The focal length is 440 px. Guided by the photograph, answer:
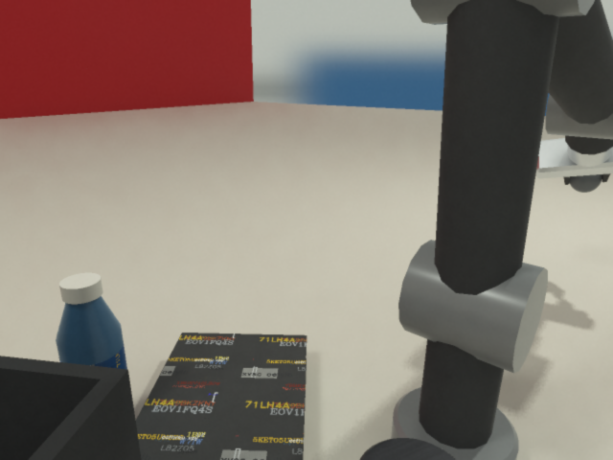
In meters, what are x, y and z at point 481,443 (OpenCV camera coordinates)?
(0.140, 0.171, 0.355)

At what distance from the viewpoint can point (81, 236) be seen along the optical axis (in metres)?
0.901

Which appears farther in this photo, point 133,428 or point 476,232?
point 476,232

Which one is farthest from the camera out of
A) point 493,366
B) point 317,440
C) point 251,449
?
point 317,440

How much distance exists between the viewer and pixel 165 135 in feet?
7.807

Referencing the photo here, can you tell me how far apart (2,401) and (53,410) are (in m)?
0.029

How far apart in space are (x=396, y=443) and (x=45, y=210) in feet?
3.582

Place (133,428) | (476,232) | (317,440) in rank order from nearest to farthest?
(133,428) < (476,232) < (317,440)

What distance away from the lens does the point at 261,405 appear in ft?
1.310

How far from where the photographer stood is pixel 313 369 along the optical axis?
19.75 inches

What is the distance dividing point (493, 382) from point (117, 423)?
0.264 meters

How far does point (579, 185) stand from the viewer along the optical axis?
0.664 metres

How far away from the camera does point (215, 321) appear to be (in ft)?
1.957

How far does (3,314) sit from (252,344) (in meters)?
0.375

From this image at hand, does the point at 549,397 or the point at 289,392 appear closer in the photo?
the point at 289,392

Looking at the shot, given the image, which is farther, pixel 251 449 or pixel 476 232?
pixel 251 449

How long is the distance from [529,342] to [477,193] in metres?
0.135

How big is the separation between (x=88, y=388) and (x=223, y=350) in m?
0.260

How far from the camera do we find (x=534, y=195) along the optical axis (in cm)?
125.3

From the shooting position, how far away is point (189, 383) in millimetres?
427

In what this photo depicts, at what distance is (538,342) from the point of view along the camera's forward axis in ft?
1.830

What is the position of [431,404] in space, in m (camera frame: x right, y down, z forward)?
(0.101, 0.141, 0.357)

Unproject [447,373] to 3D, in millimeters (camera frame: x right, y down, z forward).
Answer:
(108, 109, 338)
